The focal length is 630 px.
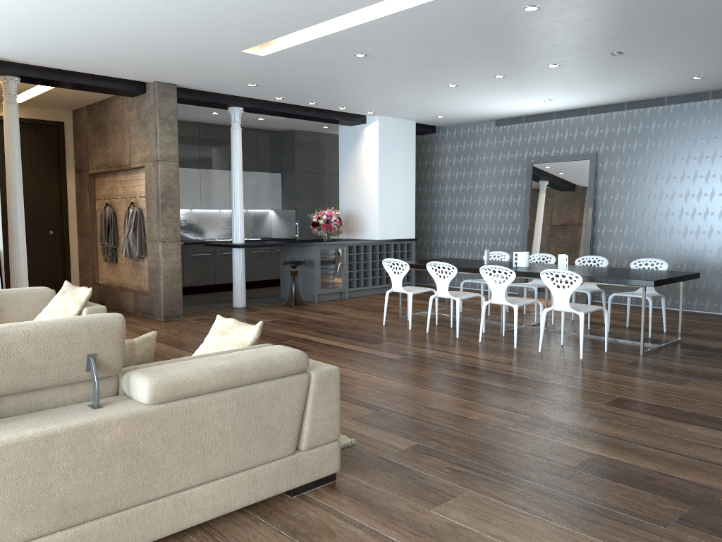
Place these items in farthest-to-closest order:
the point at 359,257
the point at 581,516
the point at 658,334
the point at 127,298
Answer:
1. the point at 359,257
2. the point at 127,298
3. the point at 658,334
4. the point at 581,516

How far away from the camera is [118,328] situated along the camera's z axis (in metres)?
2.49

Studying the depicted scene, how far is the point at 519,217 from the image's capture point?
10.6 m

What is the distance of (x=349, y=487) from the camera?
3081 mm

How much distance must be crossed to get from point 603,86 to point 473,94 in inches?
65.9

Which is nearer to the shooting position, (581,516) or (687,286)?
(581,516)

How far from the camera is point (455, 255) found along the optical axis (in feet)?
38.3

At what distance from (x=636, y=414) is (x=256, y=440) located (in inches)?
107

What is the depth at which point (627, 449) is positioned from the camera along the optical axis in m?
3.58

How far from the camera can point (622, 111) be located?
924 cm

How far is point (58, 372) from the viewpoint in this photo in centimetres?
237

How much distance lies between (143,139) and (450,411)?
18.8ft

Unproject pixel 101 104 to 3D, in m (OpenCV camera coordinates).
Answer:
(-3.73, -2.40, 8.98)

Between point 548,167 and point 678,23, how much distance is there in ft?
15.5

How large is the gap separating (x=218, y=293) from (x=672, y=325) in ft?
23.1

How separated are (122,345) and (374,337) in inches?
178

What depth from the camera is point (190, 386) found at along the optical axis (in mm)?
2544

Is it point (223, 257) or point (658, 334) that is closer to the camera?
point (658, 334)

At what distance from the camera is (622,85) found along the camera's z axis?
801 cm

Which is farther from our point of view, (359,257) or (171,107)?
(359,257)

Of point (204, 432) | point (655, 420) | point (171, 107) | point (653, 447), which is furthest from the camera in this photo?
point (171, 107)

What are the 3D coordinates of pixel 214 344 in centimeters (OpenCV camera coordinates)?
(-79, 40, 339)

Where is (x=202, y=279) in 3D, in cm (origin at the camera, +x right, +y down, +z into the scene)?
(-275, 15, 1083)
